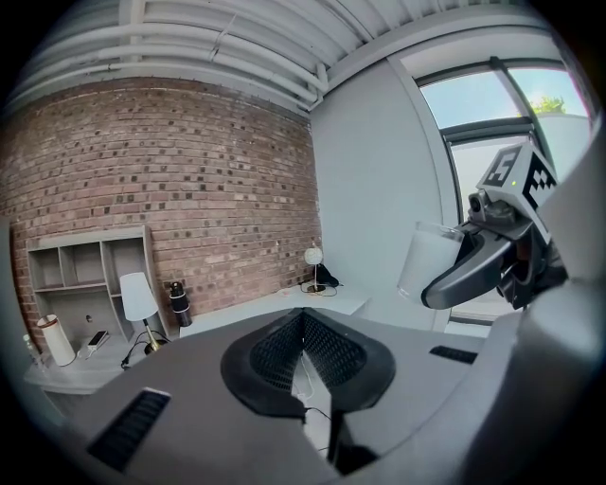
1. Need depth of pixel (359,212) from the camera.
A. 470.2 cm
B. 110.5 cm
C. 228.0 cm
B
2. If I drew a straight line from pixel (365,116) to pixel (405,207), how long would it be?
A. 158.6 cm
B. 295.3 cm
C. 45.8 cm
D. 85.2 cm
D
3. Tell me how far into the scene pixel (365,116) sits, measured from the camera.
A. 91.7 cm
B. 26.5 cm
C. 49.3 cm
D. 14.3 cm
A
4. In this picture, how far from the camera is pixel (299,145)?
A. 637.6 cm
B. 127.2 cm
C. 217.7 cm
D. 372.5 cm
B
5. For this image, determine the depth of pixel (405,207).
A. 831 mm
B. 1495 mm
A
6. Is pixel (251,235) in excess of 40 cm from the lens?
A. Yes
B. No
A
